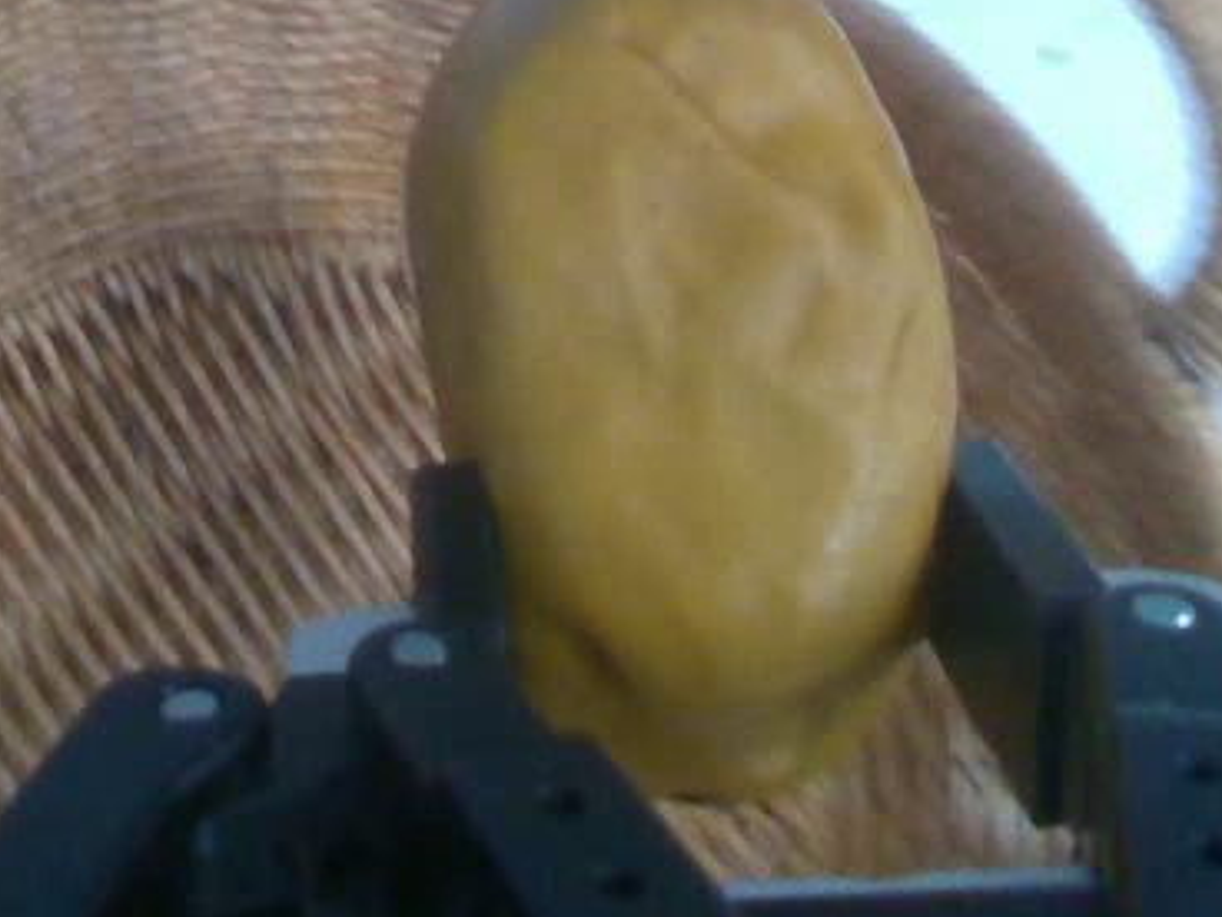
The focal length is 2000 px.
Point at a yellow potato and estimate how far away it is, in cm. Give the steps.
Position in the image: (679, 333)
Edge pixels: (439, 413), (948, 300)
Size in pixels = sqrt((948 - 439)^2 + (413 - 300)^2) = 521 px
Actual size: about 4.4 cm
Distance from the camera = focal length * actual size / size in pixels = 2000 * 4.4 / 521 = 16.9 cm
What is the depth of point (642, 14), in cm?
17.5
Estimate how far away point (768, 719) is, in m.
0.163
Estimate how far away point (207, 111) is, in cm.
33.7
